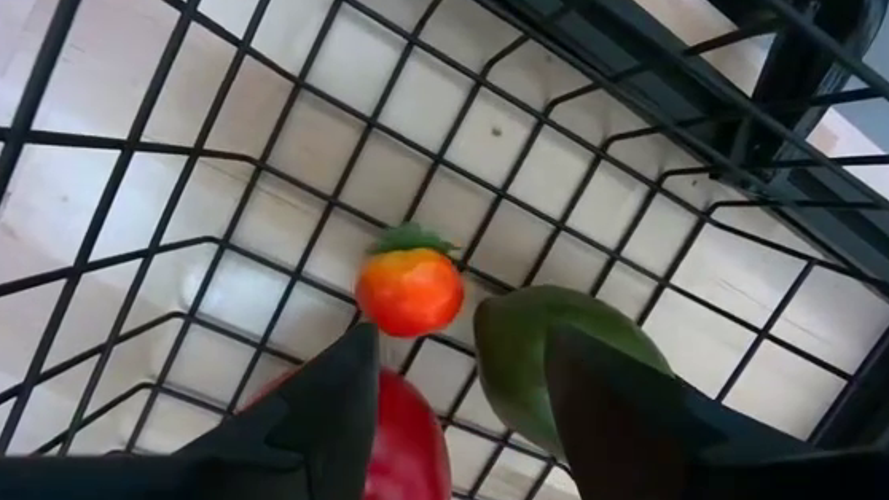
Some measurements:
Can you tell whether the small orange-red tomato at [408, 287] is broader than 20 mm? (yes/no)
yes
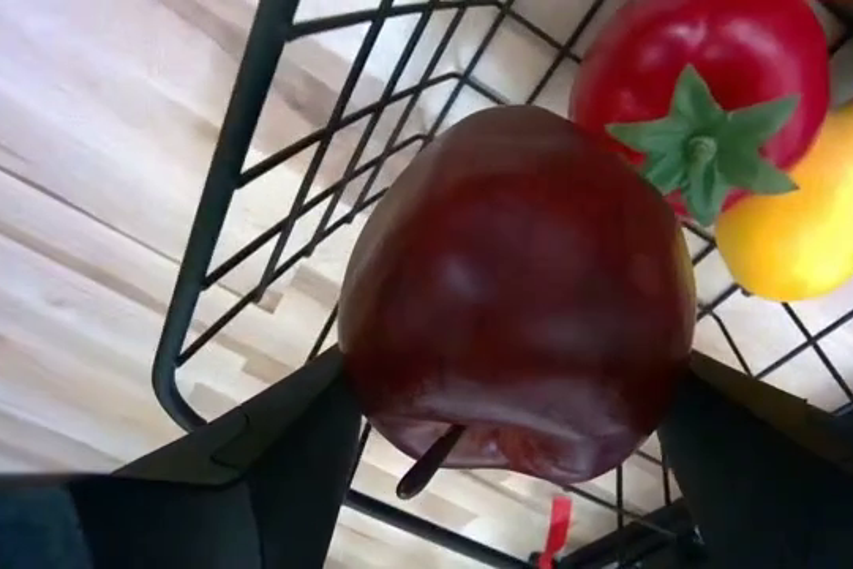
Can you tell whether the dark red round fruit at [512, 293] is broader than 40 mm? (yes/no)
yes
